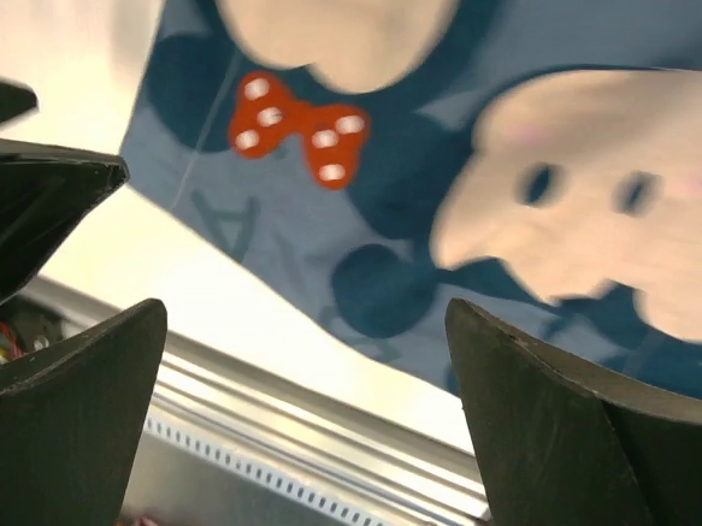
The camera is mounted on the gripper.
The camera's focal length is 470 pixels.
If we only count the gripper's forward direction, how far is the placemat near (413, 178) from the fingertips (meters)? 0.111 metres forward.
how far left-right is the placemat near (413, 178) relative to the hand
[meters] 0.057 metres right or so.
